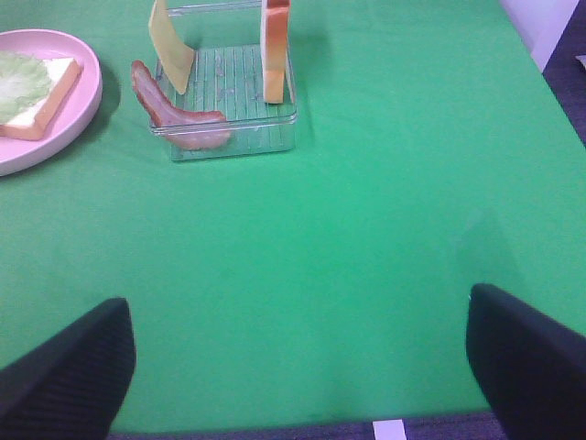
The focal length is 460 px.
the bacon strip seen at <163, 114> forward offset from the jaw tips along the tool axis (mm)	321
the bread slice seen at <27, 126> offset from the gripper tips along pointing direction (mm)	340
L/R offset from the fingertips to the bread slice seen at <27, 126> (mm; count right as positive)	-244
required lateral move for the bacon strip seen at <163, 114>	left
